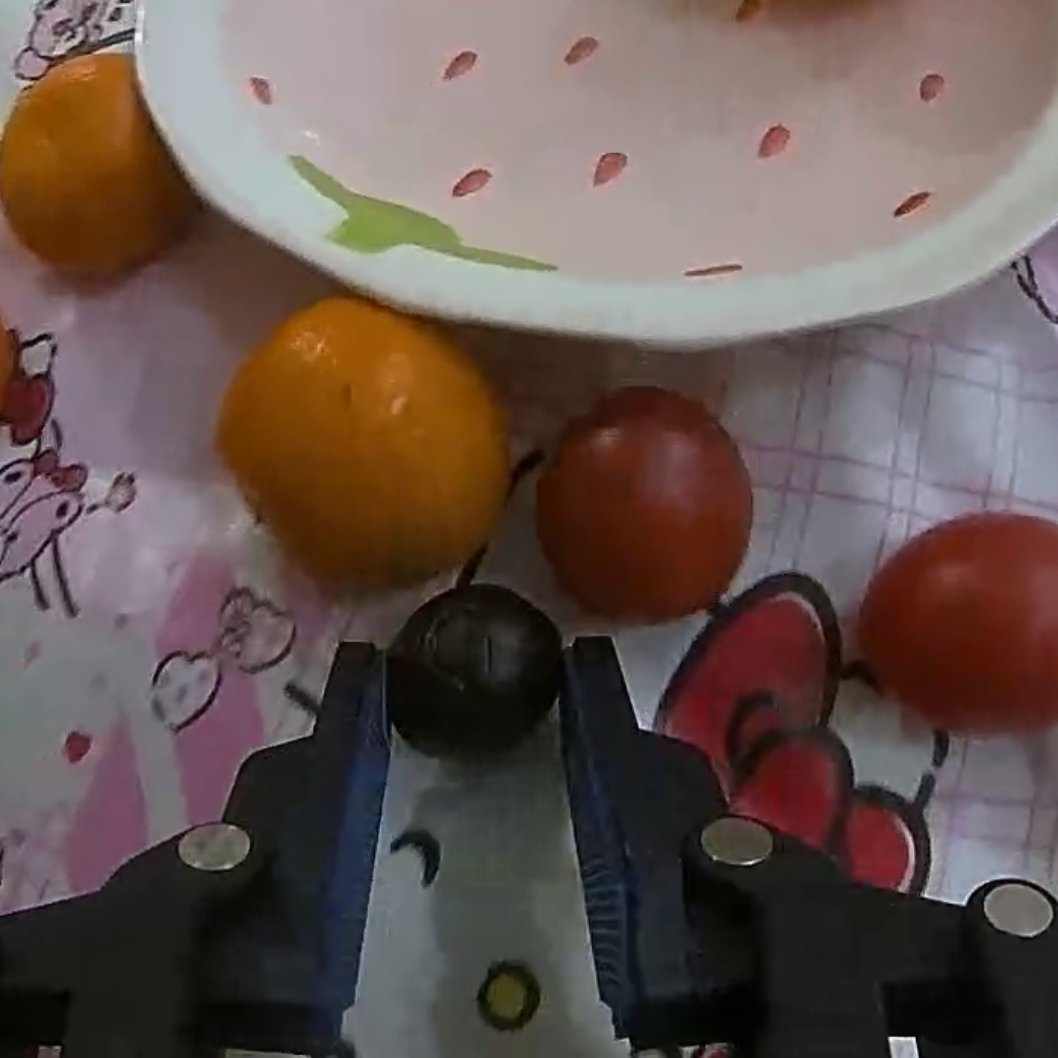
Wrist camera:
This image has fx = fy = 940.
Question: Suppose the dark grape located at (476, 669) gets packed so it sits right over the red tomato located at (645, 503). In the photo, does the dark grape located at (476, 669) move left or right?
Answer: right

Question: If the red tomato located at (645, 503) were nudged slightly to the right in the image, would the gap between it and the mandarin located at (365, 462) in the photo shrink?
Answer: no

